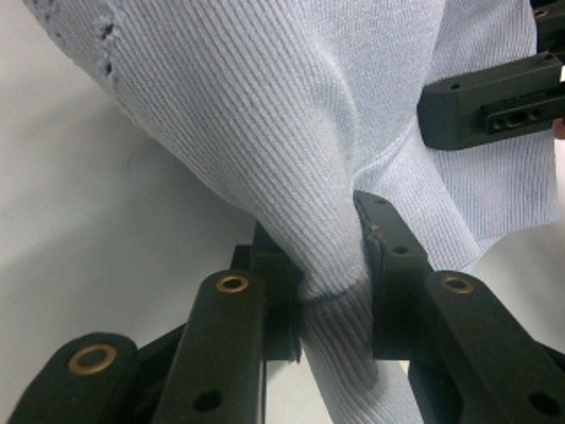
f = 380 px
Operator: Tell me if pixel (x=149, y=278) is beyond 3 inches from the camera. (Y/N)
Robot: Y
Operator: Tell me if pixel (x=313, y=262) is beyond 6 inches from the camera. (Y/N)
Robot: N
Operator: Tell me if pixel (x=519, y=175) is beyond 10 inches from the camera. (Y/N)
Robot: N
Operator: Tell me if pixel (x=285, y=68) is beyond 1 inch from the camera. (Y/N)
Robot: Y
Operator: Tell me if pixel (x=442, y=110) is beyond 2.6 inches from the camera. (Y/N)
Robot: Y
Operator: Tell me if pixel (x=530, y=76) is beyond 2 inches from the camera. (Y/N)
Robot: Y
